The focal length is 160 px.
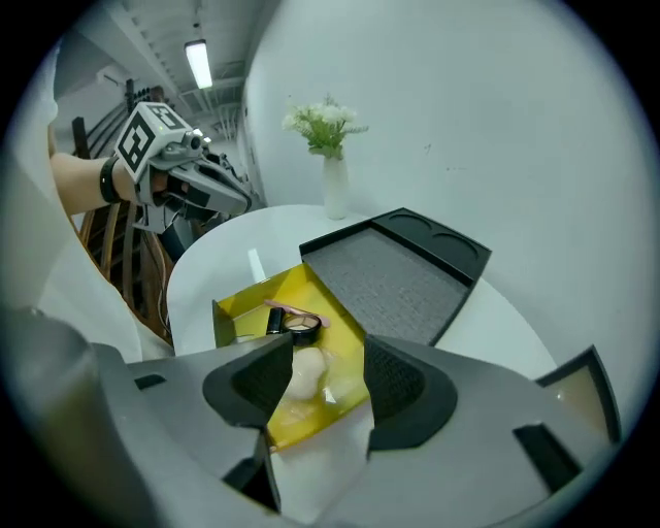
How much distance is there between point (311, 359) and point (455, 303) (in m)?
0.172

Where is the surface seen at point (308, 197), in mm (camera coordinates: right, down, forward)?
(-126, -401, 924)

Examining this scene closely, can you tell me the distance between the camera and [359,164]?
1.511ft

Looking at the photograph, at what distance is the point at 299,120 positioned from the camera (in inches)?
10.47

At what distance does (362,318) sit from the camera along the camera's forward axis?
15.1 cm

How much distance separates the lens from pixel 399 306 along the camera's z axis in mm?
156

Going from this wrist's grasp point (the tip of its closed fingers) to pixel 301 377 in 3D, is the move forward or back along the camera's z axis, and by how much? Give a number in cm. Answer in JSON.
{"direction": "forward", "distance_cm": 2.0}

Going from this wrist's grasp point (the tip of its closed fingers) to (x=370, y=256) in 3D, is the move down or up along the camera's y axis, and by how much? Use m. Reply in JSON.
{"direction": "up", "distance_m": 0.061}

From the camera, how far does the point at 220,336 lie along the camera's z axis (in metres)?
0.154

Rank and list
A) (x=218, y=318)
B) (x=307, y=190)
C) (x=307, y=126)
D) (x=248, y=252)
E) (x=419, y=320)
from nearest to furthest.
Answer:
(x=419, y=320), (x=218, y=318), (x=307, y=126), (x=248, y=252), (x=307, y=190)

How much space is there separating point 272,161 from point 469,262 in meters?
1.727

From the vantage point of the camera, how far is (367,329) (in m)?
0.141

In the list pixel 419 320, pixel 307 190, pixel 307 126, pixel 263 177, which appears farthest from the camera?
pixel 263 177

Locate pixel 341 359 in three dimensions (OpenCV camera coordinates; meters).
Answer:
(0.015, 0.118, 0.170)

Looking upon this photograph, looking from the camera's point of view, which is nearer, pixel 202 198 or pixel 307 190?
pixel 202 198

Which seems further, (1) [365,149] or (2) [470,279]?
(1) [365,149]

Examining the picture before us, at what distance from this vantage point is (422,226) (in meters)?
0.260

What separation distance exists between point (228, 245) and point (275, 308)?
0.299 metres

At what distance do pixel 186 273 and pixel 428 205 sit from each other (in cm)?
62.0

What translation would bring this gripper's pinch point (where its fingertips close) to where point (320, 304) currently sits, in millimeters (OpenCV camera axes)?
(-7, 13, 126)

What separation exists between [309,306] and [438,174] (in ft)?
1.228

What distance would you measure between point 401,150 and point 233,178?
0.379 metres

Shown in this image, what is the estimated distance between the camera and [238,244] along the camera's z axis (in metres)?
0.391

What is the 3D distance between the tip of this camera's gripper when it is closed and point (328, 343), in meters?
0.096

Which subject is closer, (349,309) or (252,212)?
(349,309)

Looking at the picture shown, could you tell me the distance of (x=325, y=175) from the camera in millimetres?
388

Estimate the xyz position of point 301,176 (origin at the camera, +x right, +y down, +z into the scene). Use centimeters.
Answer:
(-17.4, -53.9, 90.7)
